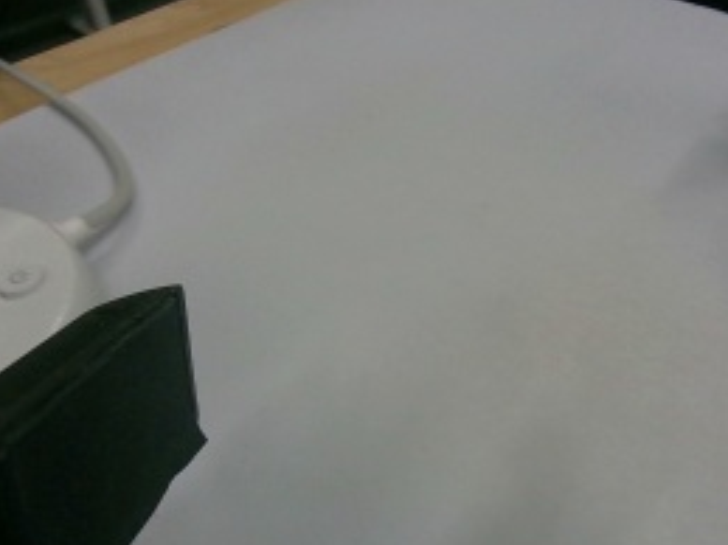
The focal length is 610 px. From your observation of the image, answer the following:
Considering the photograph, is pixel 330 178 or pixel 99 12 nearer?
pixel 330 178

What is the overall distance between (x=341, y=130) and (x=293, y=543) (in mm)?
232

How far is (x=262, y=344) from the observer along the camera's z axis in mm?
250

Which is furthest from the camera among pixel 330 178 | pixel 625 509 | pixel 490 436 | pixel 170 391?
pixel 330 178

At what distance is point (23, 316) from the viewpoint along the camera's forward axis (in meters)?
0.226

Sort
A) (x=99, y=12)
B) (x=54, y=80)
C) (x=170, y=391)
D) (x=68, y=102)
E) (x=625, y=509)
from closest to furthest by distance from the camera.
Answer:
(x=170, y=391), (x=625, y=509), (x=68, y=102), (x=54, y=80), (x=99, y=12)

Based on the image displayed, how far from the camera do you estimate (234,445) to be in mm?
219

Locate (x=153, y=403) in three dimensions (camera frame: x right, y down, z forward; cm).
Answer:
(-2.7, 1.7, 8.2)

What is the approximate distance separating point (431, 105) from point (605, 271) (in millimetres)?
159

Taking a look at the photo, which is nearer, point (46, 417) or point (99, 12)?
point (46, 417)

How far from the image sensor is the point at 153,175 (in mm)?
328

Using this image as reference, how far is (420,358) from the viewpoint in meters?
0.242

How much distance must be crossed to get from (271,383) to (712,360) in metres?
0.178

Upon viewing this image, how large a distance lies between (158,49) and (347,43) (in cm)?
13.9

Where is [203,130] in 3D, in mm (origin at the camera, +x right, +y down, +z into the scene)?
(-88, -79, 356)

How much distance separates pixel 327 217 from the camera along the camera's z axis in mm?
303

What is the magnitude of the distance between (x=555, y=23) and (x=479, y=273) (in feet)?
0.891

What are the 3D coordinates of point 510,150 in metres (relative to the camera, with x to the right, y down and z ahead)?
(0.083, -0.069, 0.340)

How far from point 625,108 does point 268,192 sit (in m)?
0.226

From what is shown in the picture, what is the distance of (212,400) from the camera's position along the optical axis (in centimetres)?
23.2

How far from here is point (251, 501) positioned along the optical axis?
8.06 inches

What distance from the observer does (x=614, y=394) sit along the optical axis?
22.7 centimetres

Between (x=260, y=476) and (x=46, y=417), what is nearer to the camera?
(x=46, y=417)
